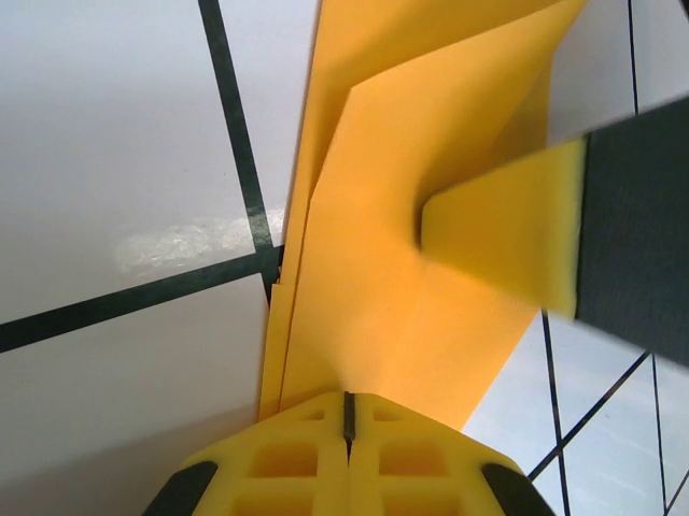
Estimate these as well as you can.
lateral correction for the sheet near (408, 278): right
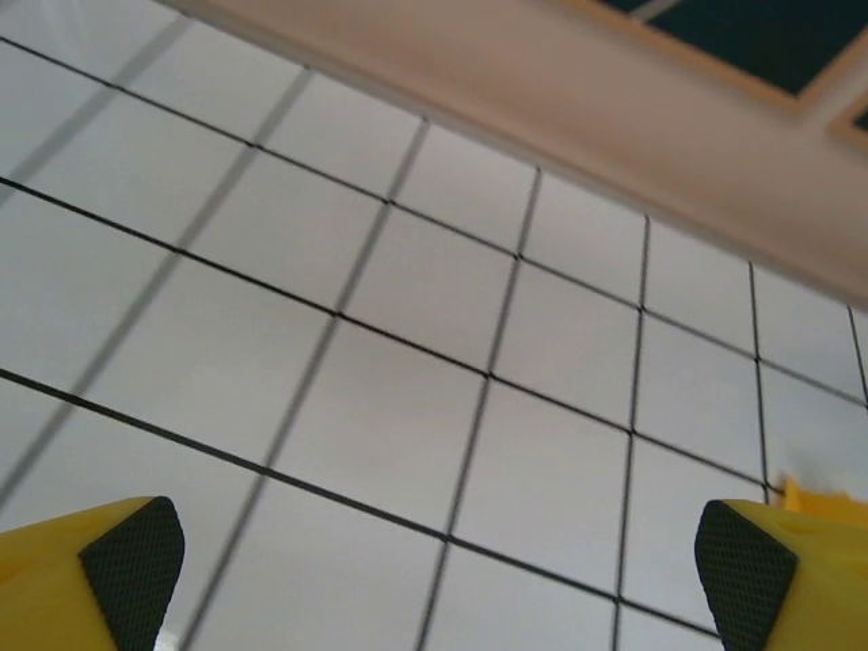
lateral correction for the plane near (817, 501): right
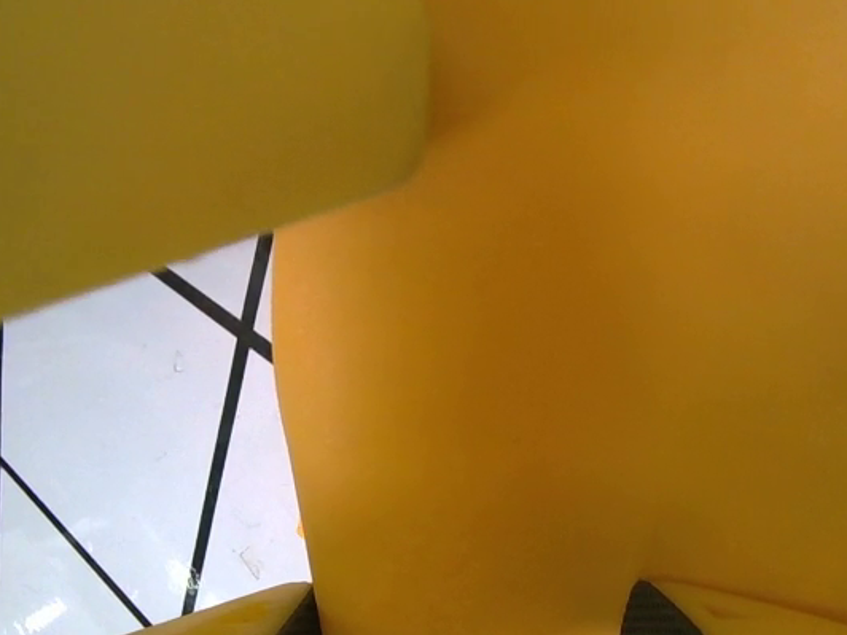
lateral correction for the paper near (632, 309): right
